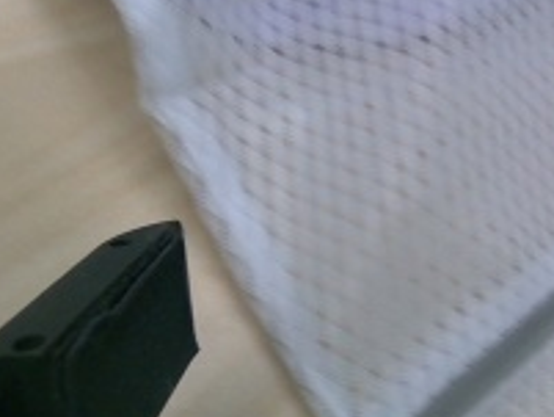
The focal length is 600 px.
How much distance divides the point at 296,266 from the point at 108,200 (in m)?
0.053

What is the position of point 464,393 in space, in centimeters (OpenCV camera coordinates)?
(5.1, 5.0, 15.7)

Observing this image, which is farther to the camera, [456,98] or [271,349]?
[456,98]

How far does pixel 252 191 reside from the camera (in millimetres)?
175

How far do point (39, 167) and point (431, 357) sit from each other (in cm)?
11.7

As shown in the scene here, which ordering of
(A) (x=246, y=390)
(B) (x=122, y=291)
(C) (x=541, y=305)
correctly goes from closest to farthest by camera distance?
1. (B) (x=122, y=291)
2. (A) (x=246, y=390)
3. (C) (x=541, y=305)

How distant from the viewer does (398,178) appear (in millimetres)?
182

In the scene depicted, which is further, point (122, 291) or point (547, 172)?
point (547, 172)

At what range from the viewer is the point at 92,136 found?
177mm

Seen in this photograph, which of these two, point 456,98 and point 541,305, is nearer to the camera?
point 541,305

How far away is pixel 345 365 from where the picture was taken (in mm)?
156

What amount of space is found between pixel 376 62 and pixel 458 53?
1.28 inches

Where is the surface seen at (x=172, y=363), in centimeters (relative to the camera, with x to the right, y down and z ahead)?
(-1.5, 2.3, 9.1)

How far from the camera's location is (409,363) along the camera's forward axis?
15.8 cm

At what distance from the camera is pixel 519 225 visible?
0.184 meters

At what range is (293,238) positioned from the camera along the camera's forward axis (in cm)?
17.0

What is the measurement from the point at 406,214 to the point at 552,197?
0.183 ft

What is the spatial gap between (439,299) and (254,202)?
0.060 meters

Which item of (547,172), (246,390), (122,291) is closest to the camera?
(122,291)

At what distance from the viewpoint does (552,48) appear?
21.4 centimetres

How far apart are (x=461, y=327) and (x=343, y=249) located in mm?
41

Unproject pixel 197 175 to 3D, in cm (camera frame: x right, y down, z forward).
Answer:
(-2.1, -0.9, 17.4)

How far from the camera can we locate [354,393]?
153mm
